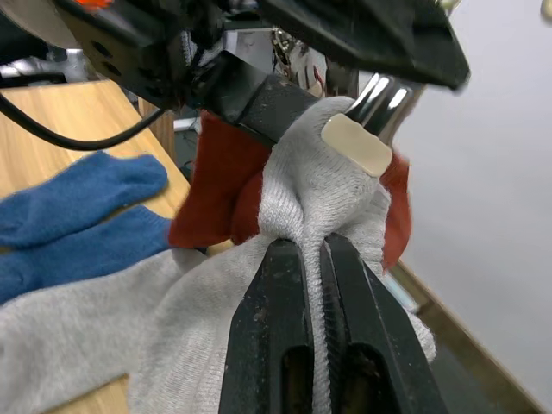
does the camera sit more than 20 cm from pixel (191, 385) no
Depth of pixel (230, 104) from the viewer? 14.6 cm
Give me the direct distance from pixel (191, 385) to pixel (368, 153). 9.2 cm
Straight-line distance, pixel (230, 104) to pixel (122, 202)? 23.6 cm
What distance is pixel (370, 52) from the camera at? 7.4 cm
Does pixel (313, 178) lie beyond 20 cm of the camera? no
